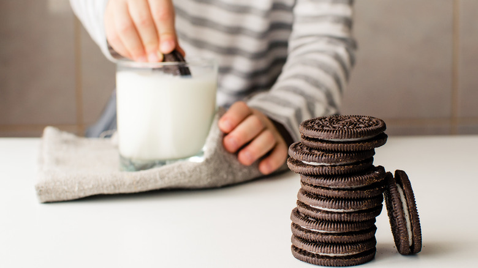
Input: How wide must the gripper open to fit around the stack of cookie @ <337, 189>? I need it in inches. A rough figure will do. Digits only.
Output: 2
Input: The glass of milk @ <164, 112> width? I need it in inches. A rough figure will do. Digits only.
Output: 3
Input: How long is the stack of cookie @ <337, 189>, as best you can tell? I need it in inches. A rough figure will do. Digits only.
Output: 3
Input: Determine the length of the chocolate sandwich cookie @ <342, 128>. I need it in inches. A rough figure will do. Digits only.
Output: 2
